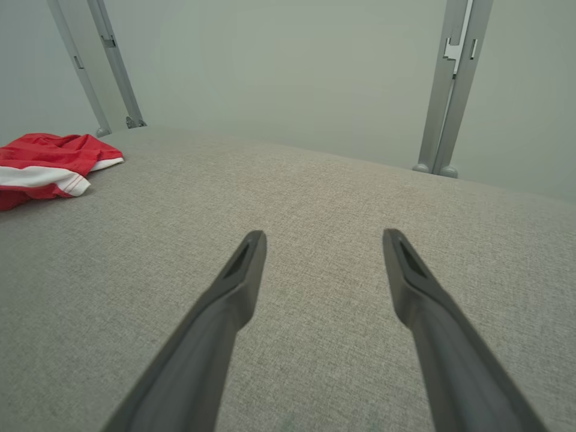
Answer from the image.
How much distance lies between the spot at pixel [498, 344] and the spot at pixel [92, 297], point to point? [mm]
294 mm

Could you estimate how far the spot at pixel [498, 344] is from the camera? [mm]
176 mm

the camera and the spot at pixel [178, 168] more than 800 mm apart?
nope

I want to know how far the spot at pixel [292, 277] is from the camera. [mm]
233 mm

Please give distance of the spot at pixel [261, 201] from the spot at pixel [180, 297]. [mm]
129 mm

